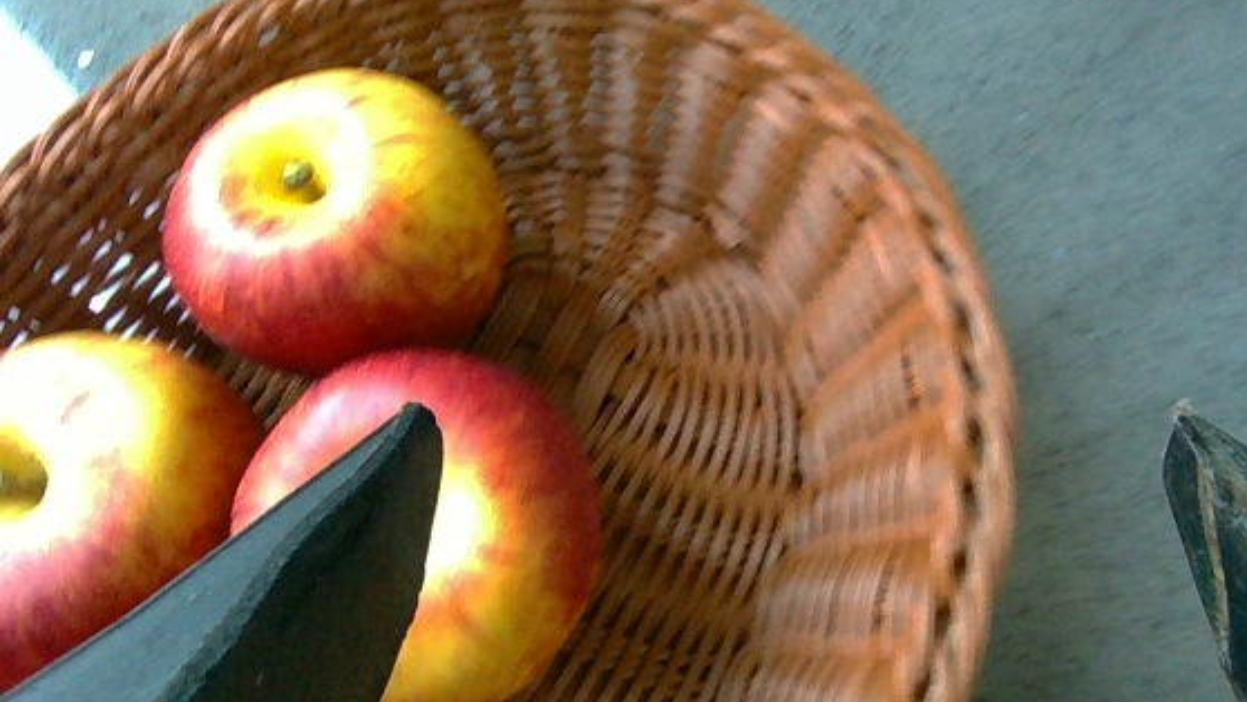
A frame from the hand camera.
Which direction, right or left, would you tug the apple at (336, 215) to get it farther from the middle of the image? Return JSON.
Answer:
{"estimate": "left"}
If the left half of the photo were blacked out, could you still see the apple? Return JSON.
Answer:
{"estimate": "no"}
